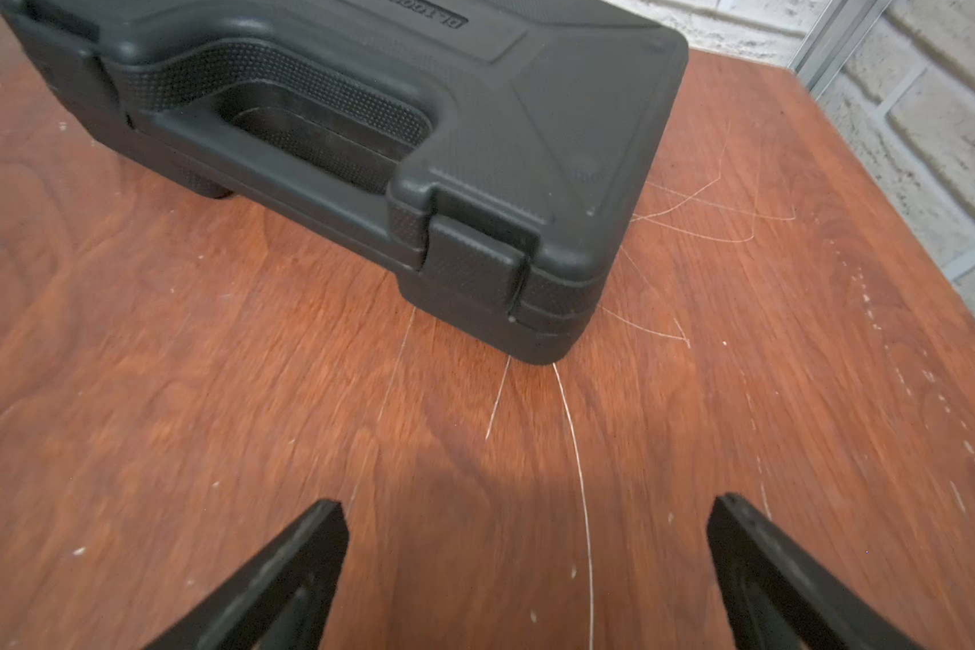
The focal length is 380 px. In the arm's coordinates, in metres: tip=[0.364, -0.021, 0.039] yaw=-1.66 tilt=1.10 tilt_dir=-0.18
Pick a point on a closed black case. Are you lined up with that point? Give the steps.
Closed black case: pixel (367, 113)
Spot straight below the gripper: (514, 539)
Gap right in the picture ≈ -0.066 m
Gap up in the picture ≈ 0.123 m
Picture right, in the arm's axes = (cos(yaw), sin(yaw)) = (cos(-1.66), sin(-1.66)) = (-0.089, -0.996)
Picture up, in the arm's axes = (-sin(yaw), cos(yaw)) = (0.996, -0.089)
Move = gap right × picture right + gap up × picture up = -0.066 × (-0.089, -0.996) + 0.123 × (0.996, -0.089) = (0.128, 0.055) m
New position = tip + move = (0.364, -0.021) + (0.128, 0.055) = (0.492, 0.034) m
Length of the move = √(0.128² + 0.055²) = 0.139 m
Lined up (within 0.02 m)? 0.139 ≥ 0.02, so no
